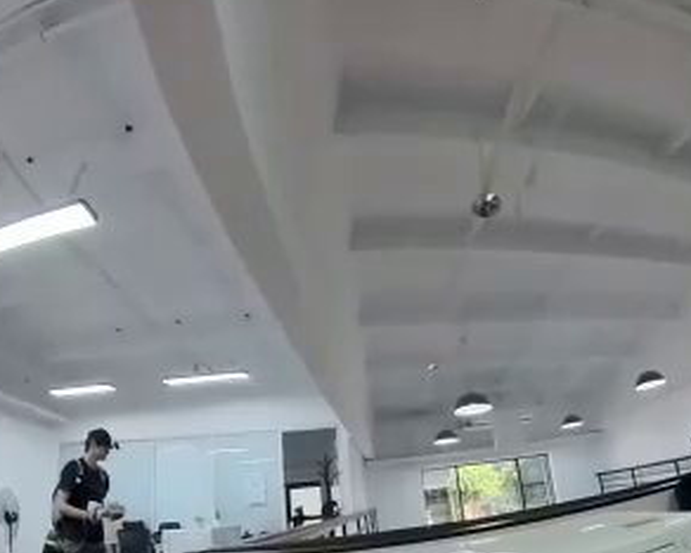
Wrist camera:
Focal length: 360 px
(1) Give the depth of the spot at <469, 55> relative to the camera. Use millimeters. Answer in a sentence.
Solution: The z-distance from the camera to the spot at <469, 55> is 2255 mm.
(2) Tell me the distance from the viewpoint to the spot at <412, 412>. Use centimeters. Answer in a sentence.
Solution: The spot at <412, 412> lies at roughly 552.3 cm from the camera.
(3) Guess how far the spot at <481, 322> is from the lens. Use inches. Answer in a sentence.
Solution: From the viewpoint of this photo, the spot at <481, 322> is 178.0 in away.
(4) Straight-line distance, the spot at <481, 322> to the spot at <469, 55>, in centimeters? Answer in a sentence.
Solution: Going straight from the spot at <481, 322> to the spot at <469, 55> covers 326.4 cm.
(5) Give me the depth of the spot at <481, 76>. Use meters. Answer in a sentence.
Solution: In this image, the depth of the spot at <481, 76> is roughly 2.371 m.
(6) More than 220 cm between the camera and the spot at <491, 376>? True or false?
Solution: true
